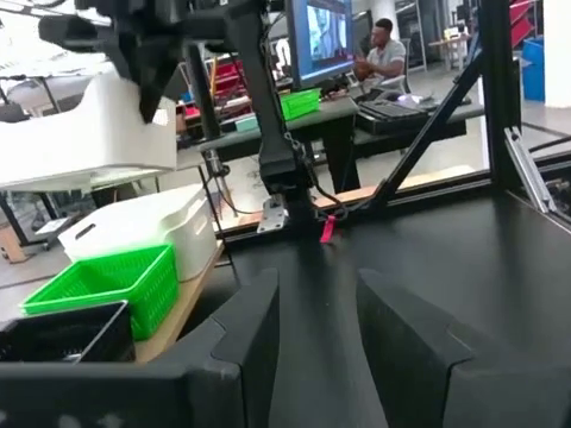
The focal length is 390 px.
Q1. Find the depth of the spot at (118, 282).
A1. 20.5 inches.

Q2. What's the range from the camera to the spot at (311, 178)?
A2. 26.9 inches.

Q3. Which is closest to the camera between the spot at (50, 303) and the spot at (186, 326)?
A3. The spot at (50, 303).

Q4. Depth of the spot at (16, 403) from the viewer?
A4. 1.4 inches.

